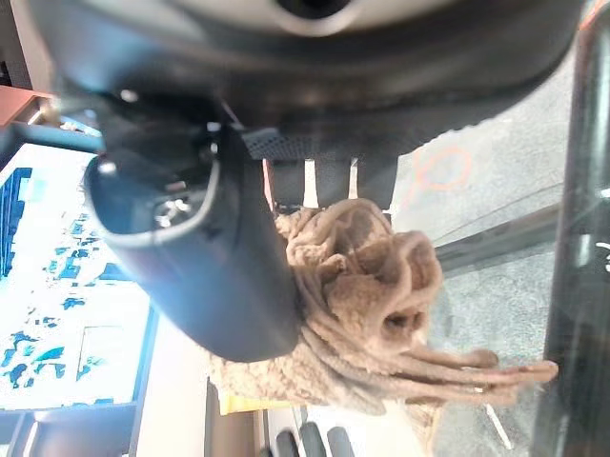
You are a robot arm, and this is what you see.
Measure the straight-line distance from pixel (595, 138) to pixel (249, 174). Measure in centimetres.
24.7 centimetres

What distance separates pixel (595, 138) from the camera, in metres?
0.187 metres

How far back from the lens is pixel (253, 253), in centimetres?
7.1 centimetres

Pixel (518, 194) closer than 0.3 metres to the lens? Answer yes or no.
No

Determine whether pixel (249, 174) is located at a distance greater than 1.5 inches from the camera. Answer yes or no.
Yes

